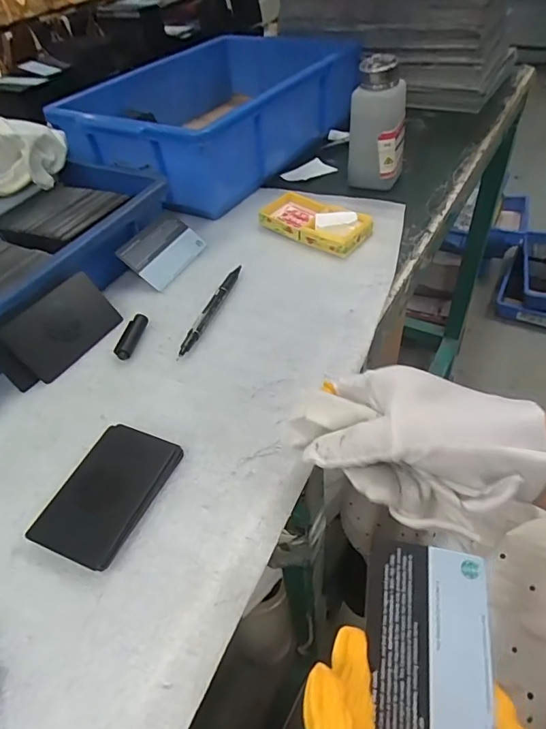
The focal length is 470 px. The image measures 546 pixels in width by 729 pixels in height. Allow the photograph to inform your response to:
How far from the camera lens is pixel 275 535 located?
0.917 ft

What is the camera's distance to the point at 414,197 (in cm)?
51.9

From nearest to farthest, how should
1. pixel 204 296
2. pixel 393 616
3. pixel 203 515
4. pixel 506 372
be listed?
pixel 393 616 < pixel 203 515 < pixel 204 296 < pixel 506 372

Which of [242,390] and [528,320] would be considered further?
[528,320]

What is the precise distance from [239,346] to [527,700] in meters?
0.347

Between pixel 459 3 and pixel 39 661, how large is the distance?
743 mm

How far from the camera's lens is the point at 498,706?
7.49 inches

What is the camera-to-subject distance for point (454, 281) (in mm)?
1142

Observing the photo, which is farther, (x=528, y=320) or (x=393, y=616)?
(x=528, y=320)

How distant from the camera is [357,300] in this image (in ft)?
1.331

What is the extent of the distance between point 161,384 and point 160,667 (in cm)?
18.7

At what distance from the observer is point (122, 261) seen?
431mm

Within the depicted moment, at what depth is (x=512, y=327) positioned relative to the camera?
1397 millimetres

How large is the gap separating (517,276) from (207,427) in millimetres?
1363

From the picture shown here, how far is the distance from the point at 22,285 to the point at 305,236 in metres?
0.257

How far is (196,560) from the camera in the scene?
0.269 meters

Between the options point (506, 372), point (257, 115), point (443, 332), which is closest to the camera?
point (257, 115)

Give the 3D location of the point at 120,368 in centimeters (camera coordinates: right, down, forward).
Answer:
(-12.1, 0.3, 37.5)

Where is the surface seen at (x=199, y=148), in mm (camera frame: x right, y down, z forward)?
(-71, -209, 459)

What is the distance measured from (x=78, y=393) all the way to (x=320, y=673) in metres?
0.268

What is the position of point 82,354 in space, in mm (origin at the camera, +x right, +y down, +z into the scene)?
(-159, -8, 394)

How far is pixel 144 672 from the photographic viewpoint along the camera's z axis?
0.769 feet
